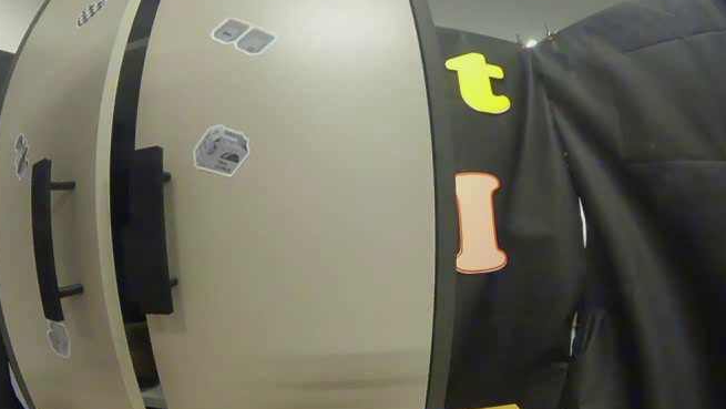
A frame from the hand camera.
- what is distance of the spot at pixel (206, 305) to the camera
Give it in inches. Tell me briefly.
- Measured from the camera, the spot at pixel (206, 305) is 10.1 inches away.
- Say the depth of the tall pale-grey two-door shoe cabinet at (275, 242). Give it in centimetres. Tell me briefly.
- From the lens, the tall pale-grey two-door shoe cabinet at (275, 242) is about 26.2 centimetres away.
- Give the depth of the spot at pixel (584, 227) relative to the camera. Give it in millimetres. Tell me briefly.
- In this image, the depth of the spot at pixel (584, 227) is roughly 849 millimetres.
